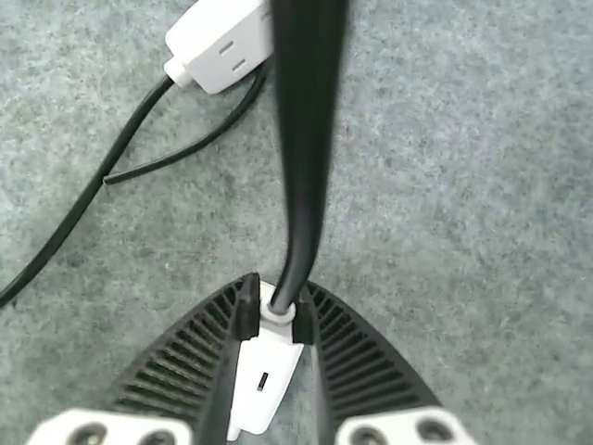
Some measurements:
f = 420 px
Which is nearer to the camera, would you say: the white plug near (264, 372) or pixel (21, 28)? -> Pretty sure it's the white plug near (264, 372).
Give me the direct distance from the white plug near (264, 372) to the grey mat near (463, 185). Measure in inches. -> They're about 4.5 in apart.
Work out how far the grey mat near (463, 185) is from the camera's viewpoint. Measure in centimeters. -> 18.3 cm from the camera.
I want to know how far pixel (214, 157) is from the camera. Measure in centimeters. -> Estimated at 19.0 cm.
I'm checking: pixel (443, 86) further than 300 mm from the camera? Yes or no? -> no
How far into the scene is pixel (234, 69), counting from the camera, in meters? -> The depth is 0.178 m.
